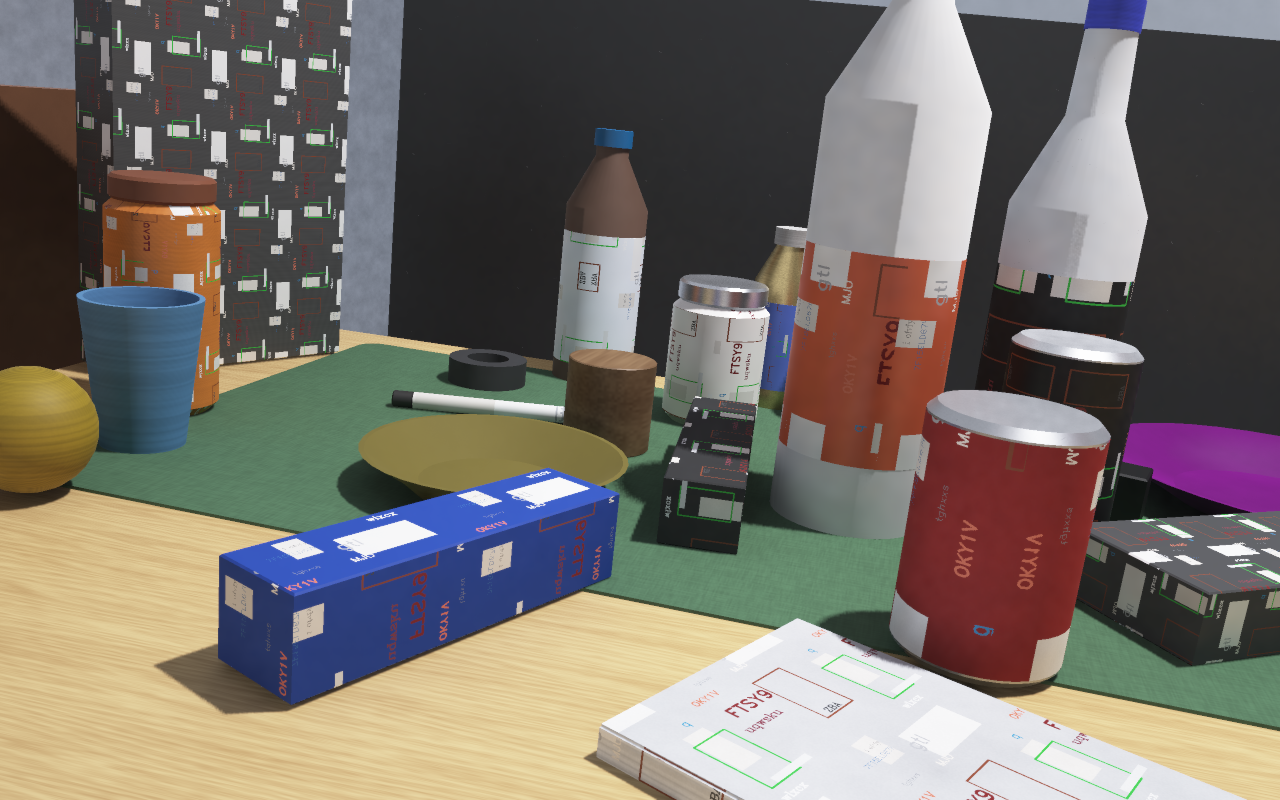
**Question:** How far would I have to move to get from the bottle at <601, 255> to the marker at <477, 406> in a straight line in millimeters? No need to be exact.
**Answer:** 173

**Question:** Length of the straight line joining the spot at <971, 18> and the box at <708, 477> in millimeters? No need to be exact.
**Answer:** 789

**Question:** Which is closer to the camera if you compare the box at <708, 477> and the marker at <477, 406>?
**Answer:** box

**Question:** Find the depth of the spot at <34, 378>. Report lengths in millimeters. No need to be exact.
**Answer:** 542

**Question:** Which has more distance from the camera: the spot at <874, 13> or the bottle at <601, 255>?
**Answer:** spot at <874, 13>

